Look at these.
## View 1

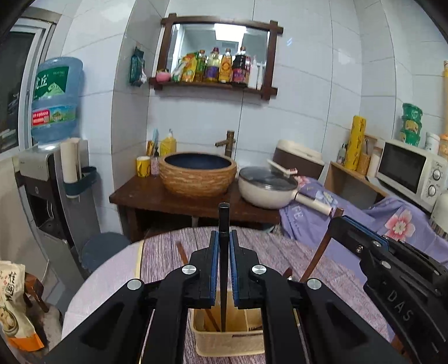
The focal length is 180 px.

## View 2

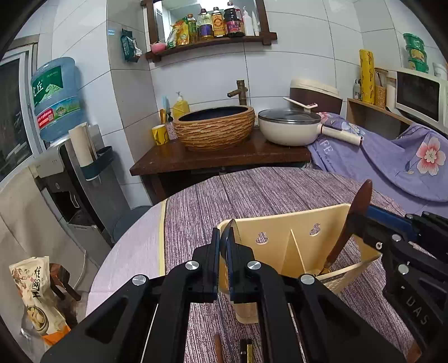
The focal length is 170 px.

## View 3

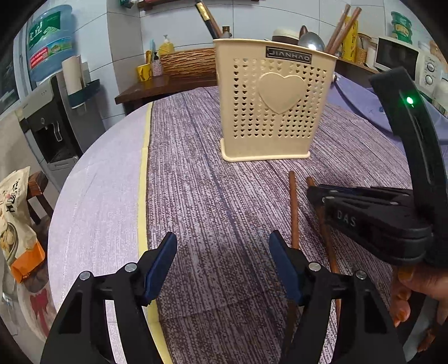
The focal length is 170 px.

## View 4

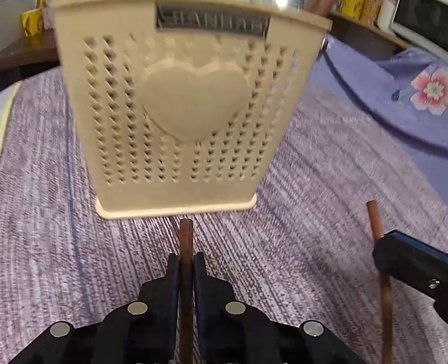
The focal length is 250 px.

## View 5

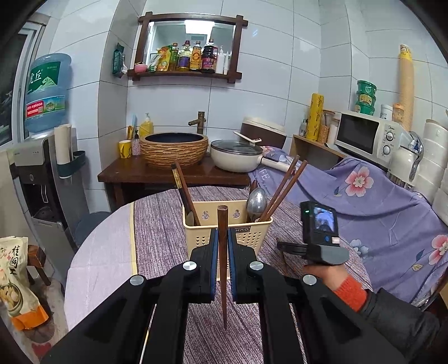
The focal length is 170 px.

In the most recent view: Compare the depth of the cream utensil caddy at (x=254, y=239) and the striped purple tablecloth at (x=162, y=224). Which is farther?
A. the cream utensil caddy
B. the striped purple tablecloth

B

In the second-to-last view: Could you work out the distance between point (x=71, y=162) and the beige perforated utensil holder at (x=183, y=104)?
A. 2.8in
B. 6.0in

B

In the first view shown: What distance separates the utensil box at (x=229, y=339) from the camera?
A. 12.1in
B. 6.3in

B

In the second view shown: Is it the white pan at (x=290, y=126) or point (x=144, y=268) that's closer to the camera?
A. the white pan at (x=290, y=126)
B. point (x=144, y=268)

B

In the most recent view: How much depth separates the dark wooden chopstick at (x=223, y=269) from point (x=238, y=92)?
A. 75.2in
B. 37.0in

B

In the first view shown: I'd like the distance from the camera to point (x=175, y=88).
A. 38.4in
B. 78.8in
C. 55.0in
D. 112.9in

A

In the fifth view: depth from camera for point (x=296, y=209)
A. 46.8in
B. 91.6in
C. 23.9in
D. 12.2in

C

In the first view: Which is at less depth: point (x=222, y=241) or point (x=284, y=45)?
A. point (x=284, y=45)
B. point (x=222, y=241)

B

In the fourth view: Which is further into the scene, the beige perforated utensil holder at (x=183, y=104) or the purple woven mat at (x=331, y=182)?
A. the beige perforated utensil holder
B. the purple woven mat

B

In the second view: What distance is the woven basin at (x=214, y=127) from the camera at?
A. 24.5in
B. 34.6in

A

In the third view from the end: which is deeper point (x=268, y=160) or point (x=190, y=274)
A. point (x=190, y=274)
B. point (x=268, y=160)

B

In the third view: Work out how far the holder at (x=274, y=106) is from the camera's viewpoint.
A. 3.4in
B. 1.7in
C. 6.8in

C

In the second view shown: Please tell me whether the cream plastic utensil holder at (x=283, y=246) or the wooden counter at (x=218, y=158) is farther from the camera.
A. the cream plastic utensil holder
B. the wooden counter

B

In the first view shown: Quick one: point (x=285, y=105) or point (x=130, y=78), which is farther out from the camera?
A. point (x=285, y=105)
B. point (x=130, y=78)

A

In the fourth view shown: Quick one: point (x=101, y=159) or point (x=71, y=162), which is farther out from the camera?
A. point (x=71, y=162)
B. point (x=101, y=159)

A

